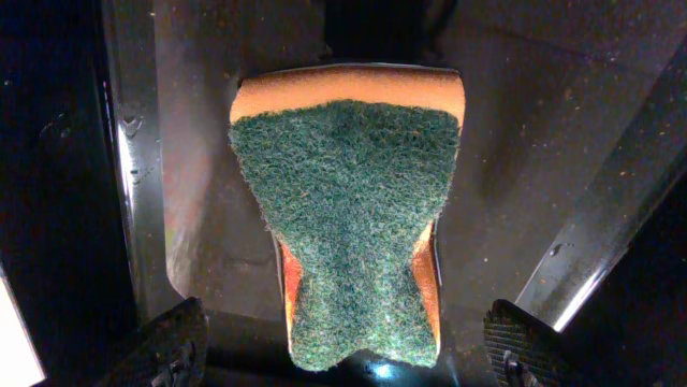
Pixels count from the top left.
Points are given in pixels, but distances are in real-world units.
how far apart pixel [410, 355] and pixel [423, 166] Answer: approx. 63 millimetres
How far away from the viewer does pixel [292, 116] sit? Answer: approx. 86 millimetres
Along the viewing direction, how far away is pixel [540, 95]? Answer: approx. 99 millimetres
Now find how far pixel [292, 116] is from pixel [540, 95]. Answer: approx. 71 millimetres
For pixel [410, 355] and pixel [423, 166], whose distance to the camera is larger? Answer: pixel [410, 355]
Estimate the real-world distance between pixel [113, 74] and pixel [611, 232]. Answer: approx. 170 millimetres
